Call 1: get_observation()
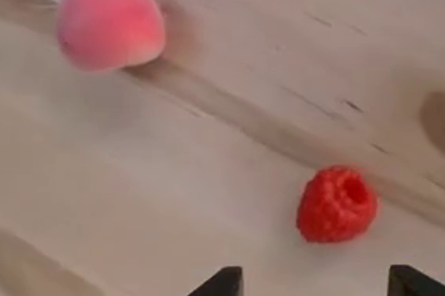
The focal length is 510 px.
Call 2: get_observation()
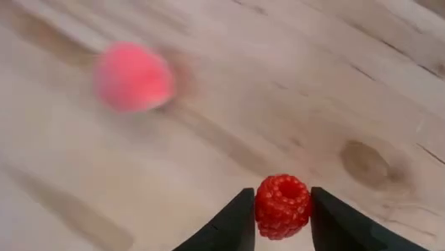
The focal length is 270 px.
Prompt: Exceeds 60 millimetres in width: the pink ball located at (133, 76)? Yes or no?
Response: no

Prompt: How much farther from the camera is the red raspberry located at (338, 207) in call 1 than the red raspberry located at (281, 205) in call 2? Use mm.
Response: 55 millimetres

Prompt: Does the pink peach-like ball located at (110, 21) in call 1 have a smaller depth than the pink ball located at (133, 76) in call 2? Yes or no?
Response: no

